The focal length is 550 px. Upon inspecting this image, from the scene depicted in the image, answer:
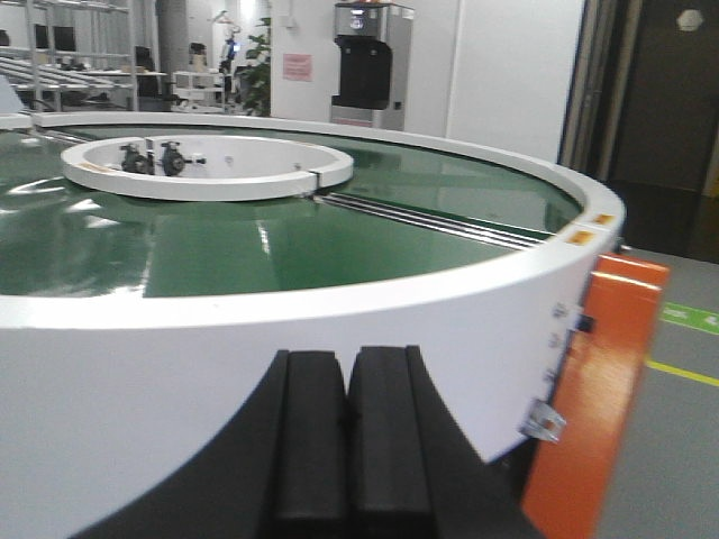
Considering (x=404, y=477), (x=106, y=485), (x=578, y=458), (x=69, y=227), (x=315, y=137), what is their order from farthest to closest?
(x=315, y=137) → (x=69, y=227) → (x=578, y=458) → (x=106, y=485) → (x=404, y=477)

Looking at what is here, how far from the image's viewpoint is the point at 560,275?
0.650 meters

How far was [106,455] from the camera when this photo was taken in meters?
0.451

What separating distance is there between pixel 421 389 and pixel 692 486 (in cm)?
172.8

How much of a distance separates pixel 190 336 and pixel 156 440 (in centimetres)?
9.6

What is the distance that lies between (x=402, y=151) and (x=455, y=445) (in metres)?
1.655

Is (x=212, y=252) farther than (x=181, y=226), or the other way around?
(x=181, y=226)

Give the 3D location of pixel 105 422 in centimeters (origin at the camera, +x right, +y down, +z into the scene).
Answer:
(-19.8, 14.4, 44.3)

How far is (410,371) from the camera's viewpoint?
11.0cm

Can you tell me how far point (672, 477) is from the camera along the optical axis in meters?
1.488

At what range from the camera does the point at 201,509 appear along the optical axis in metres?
0.073

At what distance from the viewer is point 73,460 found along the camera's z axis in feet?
1.464

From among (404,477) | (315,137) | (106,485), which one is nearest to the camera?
(404,477)

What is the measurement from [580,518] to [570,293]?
0.861ft

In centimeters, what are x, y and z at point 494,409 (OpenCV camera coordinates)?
(16.1, 18.7, 62.5)

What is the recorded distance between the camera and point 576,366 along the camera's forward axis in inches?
27.72

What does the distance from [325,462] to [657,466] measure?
1.765 meters

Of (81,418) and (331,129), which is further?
(331,129)

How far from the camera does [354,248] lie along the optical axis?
78.0cm

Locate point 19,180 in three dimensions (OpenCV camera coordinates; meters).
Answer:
(-0.611, -0.116, 1.018)

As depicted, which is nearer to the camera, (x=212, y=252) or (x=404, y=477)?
(x=404, y=477)

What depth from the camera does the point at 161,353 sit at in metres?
0.438

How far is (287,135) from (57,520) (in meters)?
1.524
